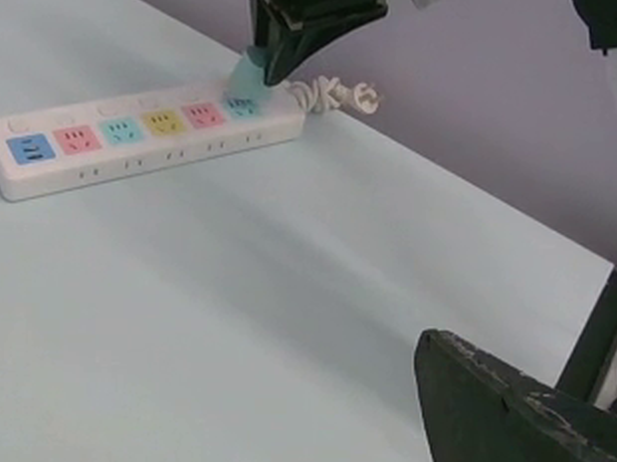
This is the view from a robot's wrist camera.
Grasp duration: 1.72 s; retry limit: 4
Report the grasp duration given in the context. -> The grasp duration is 1.72 s.
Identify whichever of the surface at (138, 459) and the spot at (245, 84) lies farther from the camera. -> The spot at (245, 84).
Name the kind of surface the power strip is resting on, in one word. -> Table
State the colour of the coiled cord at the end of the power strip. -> White
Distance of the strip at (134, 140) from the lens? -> Approximately 67.9 cm.
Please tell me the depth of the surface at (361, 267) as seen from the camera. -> Approximately 68.4 cm.
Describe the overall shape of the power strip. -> Long and rectangular
